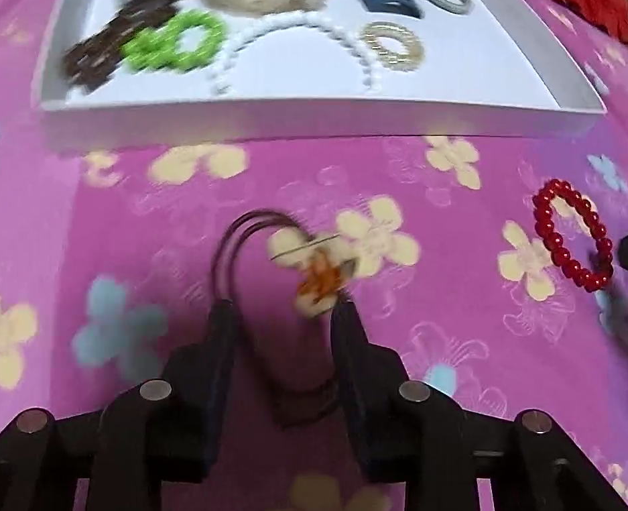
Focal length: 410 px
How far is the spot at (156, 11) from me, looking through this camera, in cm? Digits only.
19.1
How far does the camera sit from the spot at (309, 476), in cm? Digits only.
13.1
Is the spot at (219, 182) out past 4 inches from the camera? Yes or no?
Yes.
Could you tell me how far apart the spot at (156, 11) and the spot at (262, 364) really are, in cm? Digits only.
19.5
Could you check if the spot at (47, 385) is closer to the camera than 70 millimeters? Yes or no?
No.
